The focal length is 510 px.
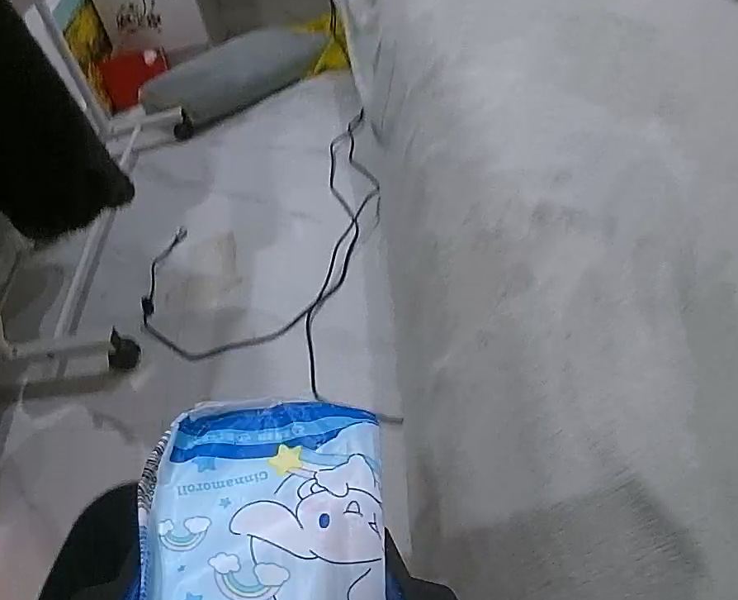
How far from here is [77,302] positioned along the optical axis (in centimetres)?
76.1

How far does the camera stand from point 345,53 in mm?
1172

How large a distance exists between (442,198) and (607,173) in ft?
0.359

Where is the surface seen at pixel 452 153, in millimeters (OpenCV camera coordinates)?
(50, -85, 282)

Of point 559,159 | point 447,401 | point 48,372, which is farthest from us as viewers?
point 48,372

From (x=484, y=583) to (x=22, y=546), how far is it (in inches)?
24.76

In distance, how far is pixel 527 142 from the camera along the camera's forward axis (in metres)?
0.227

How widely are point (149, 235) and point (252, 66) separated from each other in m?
0.556

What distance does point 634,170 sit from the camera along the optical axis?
18.8cm

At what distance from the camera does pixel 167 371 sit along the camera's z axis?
659 millimetres

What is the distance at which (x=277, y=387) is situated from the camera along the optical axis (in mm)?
631

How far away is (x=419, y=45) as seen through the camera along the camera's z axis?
388 mm

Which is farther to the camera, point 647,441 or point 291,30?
point 291,30

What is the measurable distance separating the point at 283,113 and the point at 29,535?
99.4 cm

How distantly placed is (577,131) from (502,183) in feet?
0.151

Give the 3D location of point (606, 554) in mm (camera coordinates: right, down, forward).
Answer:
(67, 62, 112)

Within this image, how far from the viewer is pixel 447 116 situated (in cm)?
30.3

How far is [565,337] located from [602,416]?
32 mm

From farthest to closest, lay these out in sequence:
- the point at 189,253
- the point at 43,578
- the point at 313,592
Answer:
the point at 189,253
the point at 43,578
the point at 313,592

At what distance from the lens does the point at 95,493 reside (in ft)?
1.765

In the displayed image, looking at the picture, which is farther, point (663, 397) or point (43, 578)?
point (43, 578)

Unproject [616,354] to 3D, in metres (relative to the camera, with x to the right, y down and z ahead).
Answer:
(0.077, 0.013, 0.144)

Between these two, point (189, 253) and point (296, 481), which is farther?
point (189, 253)
